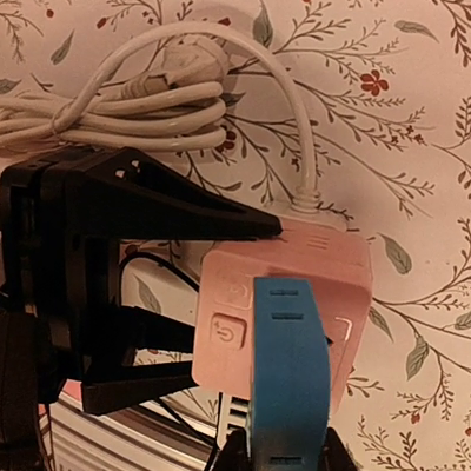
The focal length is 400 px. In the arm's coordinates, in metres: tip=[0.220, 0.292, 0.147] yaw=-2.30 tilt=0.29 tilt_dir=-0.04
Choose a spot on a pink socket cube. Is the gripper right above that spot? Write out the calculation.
Pink socket cube: at (326, 257)
Where the gripper would land: (282, 445)
Error right in the image ≈ 0.006 m
Error up in the image ≈ 0.034 m
Image right, in the arm's axes = (cos(yaw), sin(yaw)) = (cos(-2.30), sin(-2.30)) = (-0.666, -0.746)
Image up, in the arm's axes = (-sin(yaw), cos(yaw)) = (0.746, -0.666)
Move = error right × image right + error up × image up = 0.006 × (-0.666, -0.746) + 0.034 × (0.746, -0.666) = (0.021, -0.027) m
Target = tip + move = (0.220, 0.292) + (0.021, -0.027) = (0.241, 0.265) m
Length of the move = √(0.021² + (-0.027)²) = 0.034 m
Lined up (within 0.02 m)? 0.034 ≥ 0.02, so no
